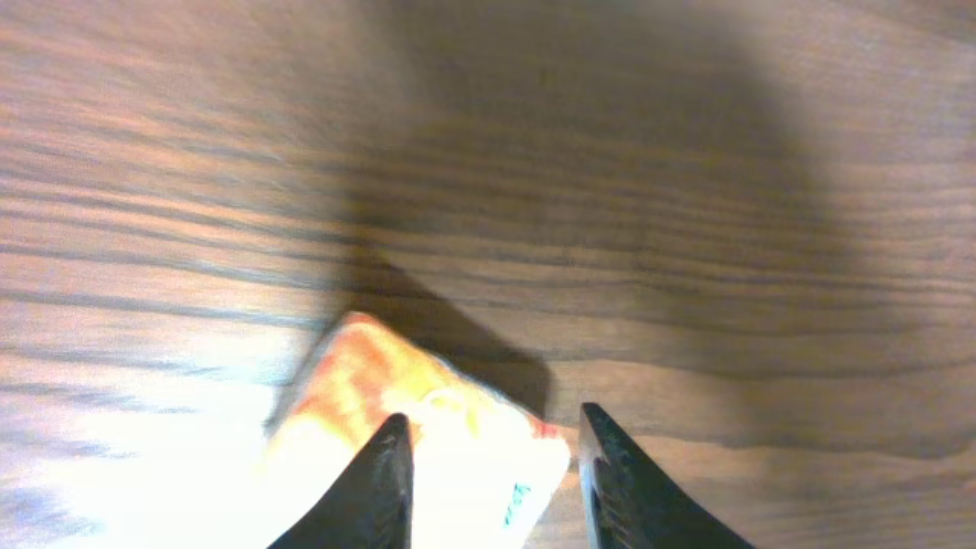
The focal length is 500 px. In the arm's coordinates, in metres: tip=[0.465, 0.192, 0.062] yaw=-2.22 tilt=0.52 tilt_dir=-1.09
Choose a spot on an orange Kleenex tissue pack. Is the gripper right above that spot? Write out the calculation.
Orange Kleenex tissue pack: at (490, 452)
Spot straight below the gripper: (450, 409)
Offset right in the picture ≈ 0.010 m
Offset up in the picture ≈ -0.012 m
Picture right, in the arm's axes = (cos(yaw), sin(yaw)) = (cos(-2.22), sin(-2.22)) = (-0.605, -0.797)
Picture up, in the arm's axes = (-sin(yaw), cos(yaw)) = (0.797, -0.605)
Move = offset right · picture right + offset up · picture up = 0.010 · (-0.605, -0.797) + (-0.012) · (0.797, -0.605) = (-0.016, -0.001) m
New position = tip + move = (0.465, 0.192) + (-0.016, -0.001) = (0.449, 0.191) m
Distance to move = √((-0.016)² + (-0.001)²) = 0.016 m
Lined up (within 0.02 m)? 0.016 < 0.02, so yes
